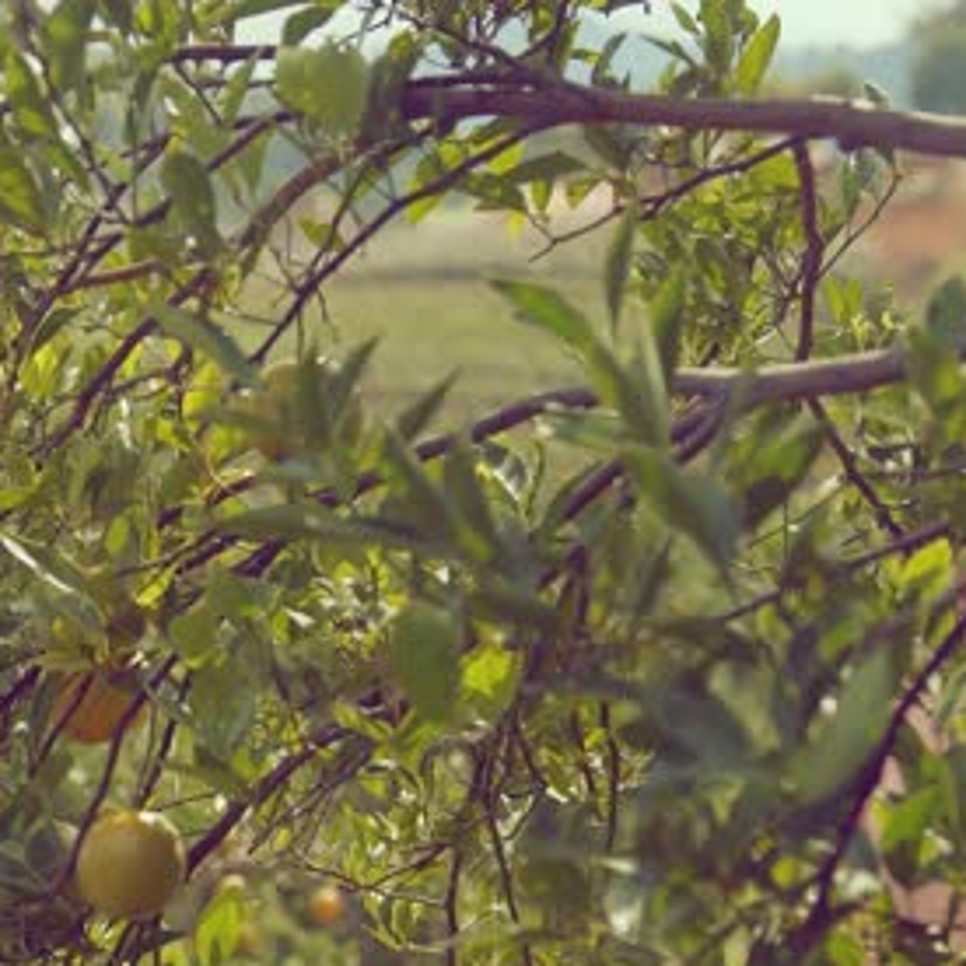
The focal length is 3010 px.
What's the z-distance of the green leaf located at (848, 729) from the camera?
Options: 113 centimeters | 58 centimeters
113 centimeters
